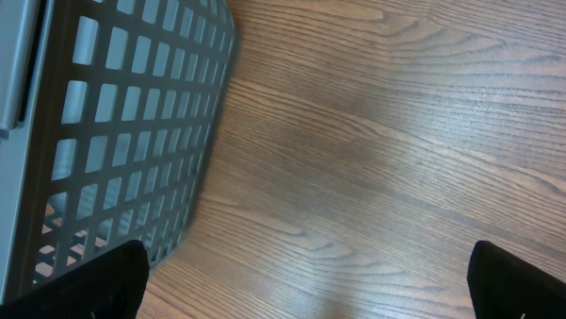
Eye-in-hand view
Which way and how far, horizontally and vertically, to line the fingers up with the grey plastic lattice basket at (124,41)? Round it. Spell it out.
Twelve centimetres left / five centimetres up
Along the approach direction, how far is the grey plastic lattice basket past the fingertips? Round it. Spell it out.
Fourteen centimetres
